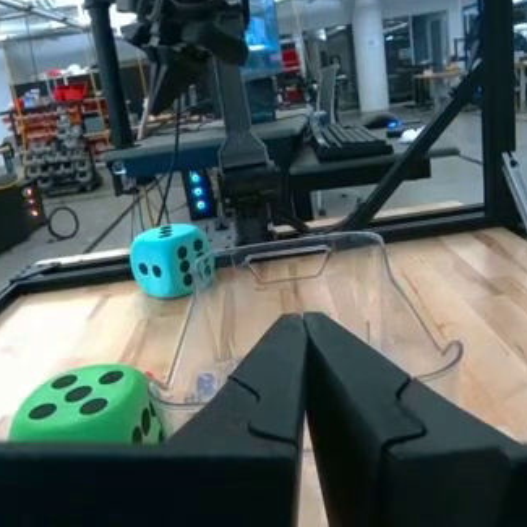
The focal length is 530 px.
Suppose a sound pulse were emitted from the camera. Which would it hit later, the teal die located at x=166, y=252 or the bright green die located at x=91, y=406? the teal die
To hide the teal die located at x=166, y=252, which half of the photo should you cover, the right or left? left
